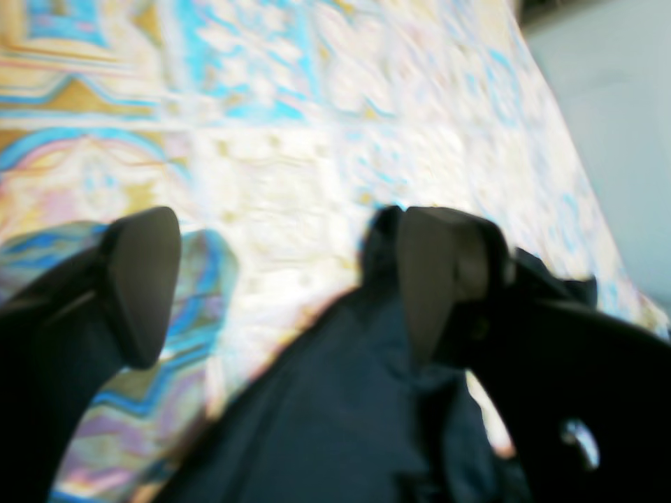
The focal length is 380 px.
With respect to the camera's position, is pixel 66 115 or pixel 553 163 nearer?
pixel 66 115

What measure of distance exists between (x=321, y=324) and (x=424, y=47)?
0.279m

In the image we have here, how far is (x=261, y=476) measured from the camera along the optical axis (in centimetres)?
14.9

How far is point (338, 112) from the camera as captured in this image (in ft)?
0.810

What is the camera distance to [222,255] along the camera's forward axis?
0.558ft

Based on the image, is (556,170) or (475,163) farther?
(556,170)

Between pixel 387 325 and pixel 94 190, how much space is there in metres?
0.152

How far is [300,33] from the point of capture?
0.771ft

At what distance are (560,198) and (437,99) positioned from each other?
0.302m

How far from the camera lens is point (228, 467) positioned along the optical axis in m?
0.146

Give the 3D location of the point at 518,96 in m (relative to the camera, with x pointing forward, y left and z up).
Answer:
(0.494, -0.226, 0.193)

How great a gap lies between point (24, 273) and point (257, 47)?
0.163 meters

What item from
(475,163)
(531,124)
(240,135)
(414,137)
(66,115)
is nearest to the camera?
(66,115)

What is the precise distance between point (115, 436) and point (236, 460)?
0.047m

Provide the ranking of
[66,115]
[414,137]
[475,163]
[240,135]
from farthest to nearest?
[475,163], [414,137], [240,135], [66,115]

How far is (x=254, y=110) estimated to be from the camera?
19.9 cm

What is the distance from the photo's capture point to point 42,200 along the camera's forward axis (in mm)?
124

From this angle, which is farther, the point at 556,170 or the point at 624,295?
the point at 624,295

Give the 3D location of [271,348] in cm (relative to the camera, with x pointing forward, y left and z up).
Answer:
(17.8, 3.1, -4.6)

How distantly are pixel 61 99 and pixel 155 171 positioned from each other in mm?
41

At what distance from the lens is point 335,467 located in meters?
0.173

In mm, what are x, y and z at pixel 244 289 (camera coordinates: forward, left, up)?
(175, 43, -18)

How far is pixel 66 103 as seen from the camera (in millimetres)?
135
